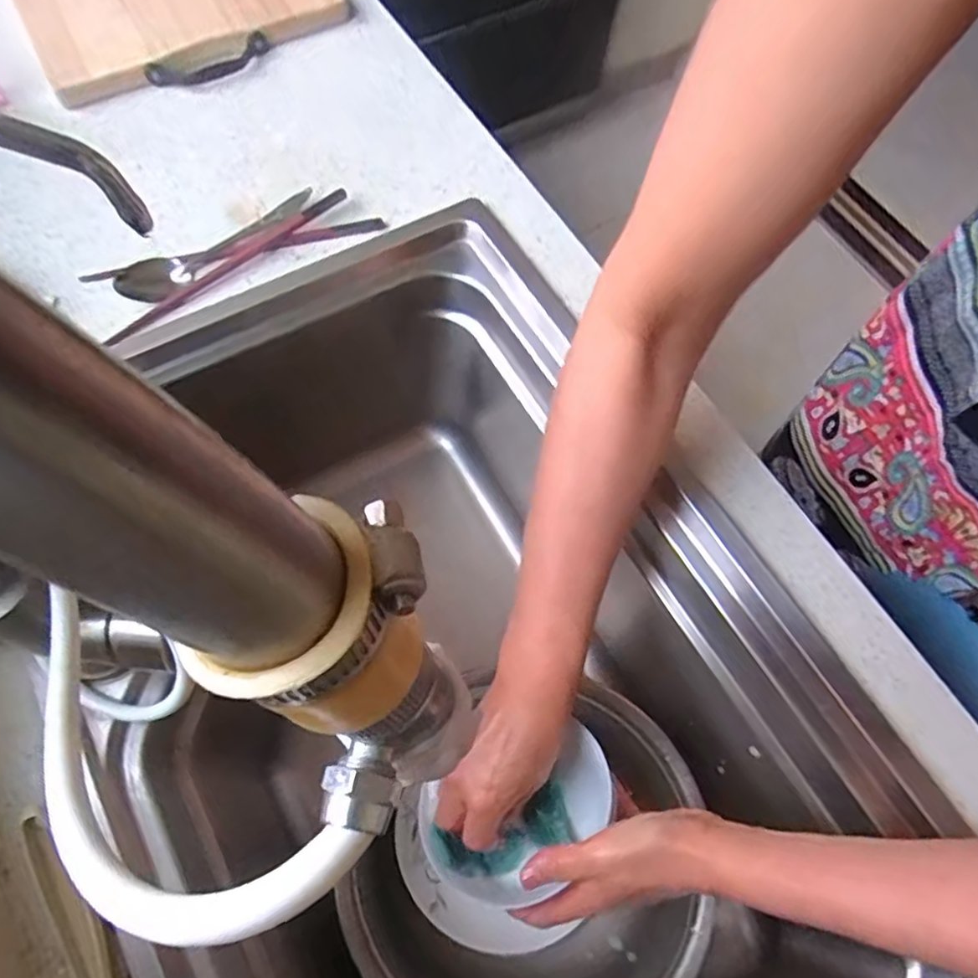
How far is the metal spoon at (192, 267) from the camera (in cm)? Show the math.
Edges: (111, 283), (310, 199)
True span parallel to the image plane: about 16.9 cm
Span in the image = sqrt((310 - 111)^2 + (283 - 199)^2) = 216 px
Focal length: about 640 px
Depth = focal length * true span / span in the image = 640 * 16.9 / 216 = 50.1 cm
